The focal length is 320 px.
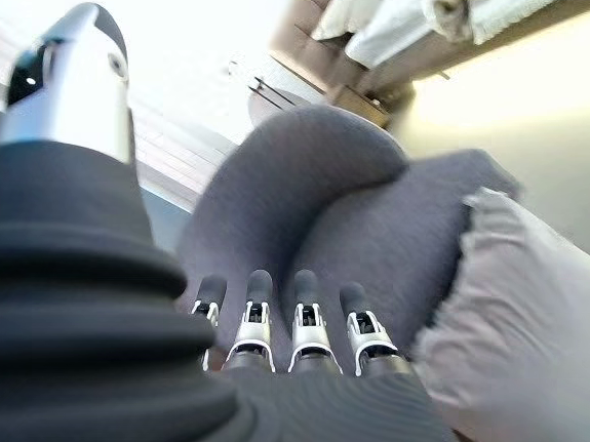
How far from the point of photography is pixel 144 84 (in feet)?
5.921

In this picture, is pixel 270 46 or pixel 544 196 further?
pixel 270 46

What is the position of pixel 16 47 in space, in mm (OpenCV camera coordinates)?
(-1486, -927, 1585)

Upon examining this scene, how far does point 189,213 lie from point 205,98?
105.6 cm

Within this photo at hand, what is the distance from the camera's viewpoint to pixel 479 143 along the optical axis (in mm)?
1232

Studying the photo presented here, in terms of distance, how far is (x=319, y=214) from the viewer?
109.7 centimetres

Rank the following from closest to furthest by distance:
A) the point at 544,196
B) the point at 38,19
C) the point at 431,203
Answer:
the point at 431,203 → the point at 544,196 → the point at 38,19

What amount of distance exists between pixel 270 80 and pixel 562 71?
1431 millimetres

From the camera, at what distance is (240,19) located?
187.6cm

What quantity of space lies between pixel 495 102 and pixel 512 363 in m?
1.110

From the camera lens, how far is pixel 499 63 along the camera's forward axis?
48.55 inches

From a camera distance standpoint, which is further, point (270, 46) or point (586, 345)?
point (270, 46)

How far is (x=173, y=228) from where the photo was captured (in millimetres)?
1137

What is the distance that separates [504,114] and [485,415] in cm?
107.2

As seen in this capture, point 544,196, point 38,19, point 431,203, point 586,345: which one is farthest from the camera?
point 38,19

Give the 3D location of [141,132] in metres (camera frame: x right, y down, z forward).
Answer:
(-0.936, -0.536, 1.848)

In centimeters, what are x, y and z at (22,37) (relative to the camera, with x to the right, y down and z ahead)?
(-146.0, -98.3, 158.7)

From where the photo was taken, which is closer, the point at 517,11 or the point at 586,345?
the point at 586,345

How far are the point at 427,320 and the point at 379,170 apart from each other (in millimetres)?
385

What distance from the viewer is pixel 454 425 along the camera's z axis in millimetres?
517

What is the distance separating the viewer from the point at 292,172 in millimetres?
1040

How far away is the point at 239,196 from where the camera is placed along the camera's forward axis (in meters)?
1.103

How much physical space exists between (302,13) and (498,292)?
2037mm
